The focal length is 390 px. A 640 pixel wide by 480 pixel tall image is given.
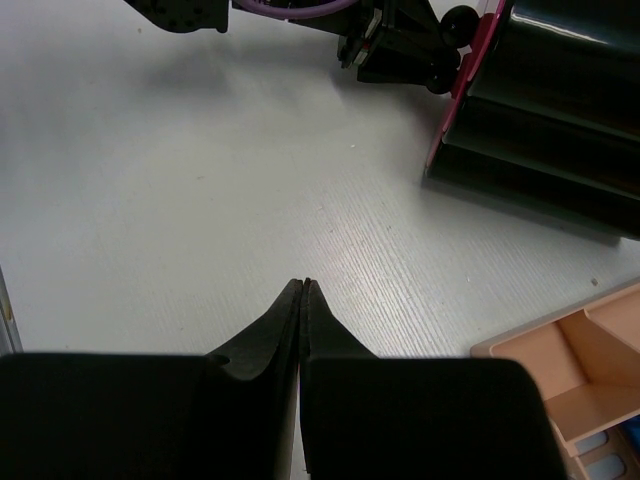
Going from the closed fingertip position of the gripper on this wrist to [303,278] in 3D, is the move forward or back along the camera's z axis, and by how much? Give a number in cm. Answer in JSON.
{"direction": "forward", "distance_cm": 20.3}

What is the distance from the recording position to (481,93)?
241mm

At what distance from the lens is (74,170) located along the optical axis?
0.389 metres

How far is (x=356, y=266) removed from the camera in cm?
35.5

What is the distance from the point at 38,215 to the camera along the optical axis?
377 millimetres

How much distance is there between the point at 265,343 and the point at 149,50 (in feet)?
1.475

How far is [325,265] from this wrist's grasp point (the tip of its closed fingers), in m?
0.207

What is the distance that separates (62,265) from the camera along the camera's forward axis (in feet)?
1.189

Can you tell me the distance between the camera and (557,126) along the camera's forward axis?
24.4cm

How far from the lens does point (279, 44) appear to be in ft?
1.390

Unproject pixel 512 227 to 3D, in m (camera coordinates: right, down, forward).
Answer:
(0.178, -0.017, 0.360)

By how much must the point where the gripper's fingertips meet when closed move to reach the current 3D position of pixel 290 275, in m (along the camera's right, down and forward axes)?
(-0.021, 0.010, 0.205)

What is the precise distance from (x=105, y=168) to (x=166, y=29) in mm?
152

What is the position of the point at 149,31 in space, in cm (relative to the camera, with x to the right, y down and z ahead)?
(-19.1, -24.0, 43.3)

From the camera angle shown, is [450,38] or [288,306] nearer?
[288,306]

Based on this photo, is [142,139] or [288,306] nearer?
[288,306]

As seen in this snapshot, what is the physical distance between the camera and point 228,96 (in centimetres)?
40.7

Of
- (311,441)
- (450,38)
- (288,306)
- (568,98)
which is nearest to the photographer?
(311,441)

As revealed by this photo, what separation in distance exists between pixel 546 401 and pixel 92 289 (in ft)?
1.325

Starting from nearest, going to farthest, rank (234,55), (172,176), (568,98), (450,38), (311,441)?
(311,441) → (568,98) → (450,38) → (172,176) → (234,55)

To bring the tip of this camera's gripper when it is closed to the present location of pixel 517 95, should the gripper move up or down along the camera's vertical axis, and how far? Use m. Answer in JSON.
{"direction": "up", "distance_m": 0.105}

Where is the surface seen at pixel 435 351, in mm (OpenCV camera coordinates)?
(98, 90, 333)

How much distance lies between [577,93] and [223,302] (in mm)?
297

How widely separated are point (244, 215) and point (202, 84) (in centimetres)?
15.7

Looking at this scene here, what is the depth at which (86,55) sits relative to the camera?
427 millimetres

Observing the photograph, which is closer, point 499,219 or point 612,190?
point 612,190

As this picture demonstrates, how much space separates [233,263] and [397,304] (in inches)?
5.98
